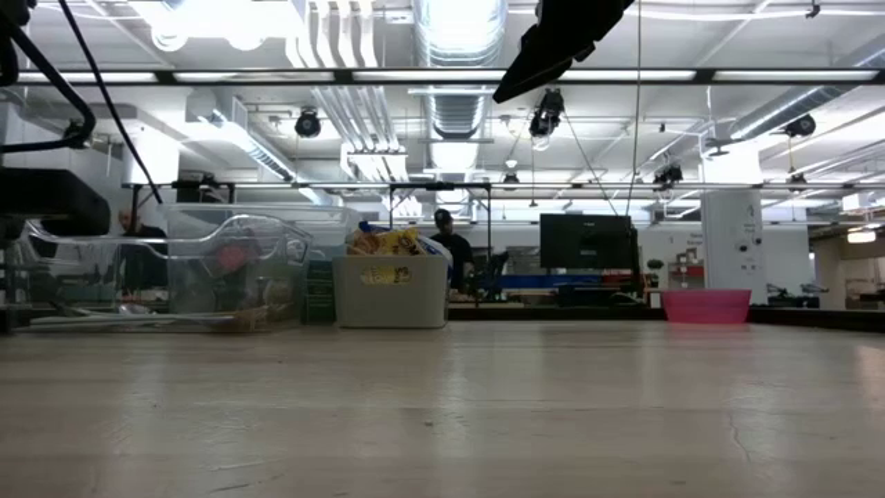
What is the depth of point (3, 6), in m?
0.225
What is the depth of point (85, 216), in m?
0.268
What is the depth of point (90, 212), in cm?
27.5
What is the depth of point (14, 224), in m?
0.316
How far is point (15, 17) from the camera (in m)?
0.241
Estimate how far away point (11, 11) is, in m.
0.232
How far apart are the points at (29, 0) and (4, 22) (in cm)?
6.6
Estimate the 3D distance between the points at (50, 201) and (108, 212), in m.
0.054
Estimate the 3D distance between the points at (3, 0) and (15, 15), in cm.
1.5
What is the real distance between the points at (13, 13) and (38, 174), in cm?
8.3
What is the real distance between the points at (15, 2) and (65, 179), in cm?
9.0
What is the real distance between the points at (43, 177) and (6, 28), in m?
0.082
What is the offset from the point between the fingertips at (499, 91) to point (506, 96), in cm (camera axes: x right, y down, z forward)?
1.2, -0.9, 3.8
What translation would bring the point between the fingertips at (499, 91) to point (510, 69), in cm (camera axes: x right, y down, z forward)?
0.4, -0.4, -4.6
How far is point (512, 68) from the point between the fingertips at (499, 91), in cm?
4.8
